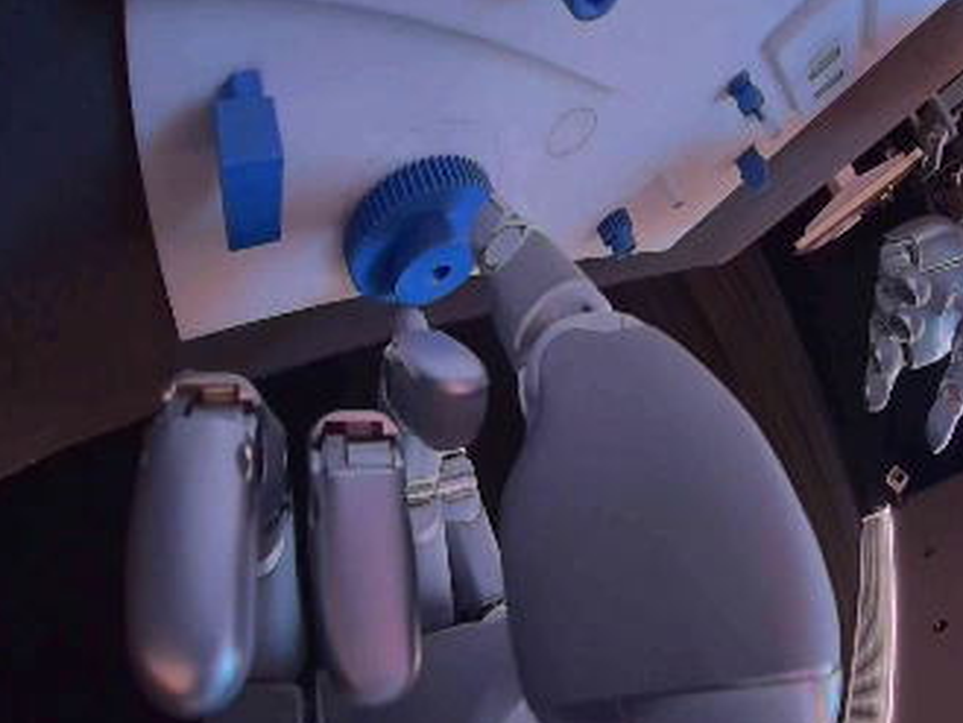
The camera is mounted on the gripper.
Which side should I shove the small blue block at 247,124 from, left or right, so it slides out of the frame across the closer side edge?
right
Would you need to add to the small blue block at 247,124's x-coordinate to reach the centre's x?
yes
